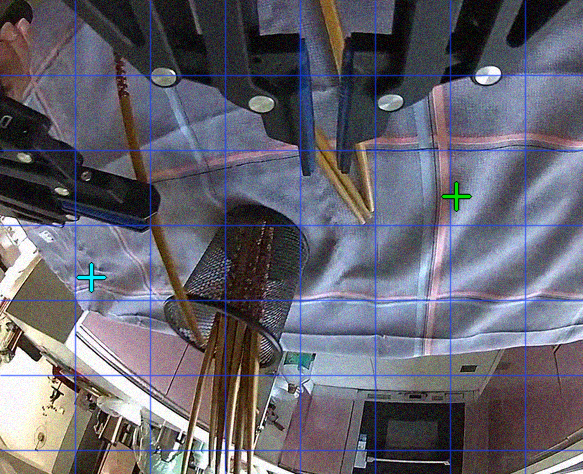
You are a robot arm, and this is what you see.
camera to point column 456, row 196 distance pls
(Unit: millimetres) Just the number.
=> 187
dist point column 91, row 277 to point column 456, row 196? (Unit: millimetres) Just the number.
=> 510
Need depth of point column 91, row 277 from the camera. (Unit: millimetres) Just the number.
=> 440
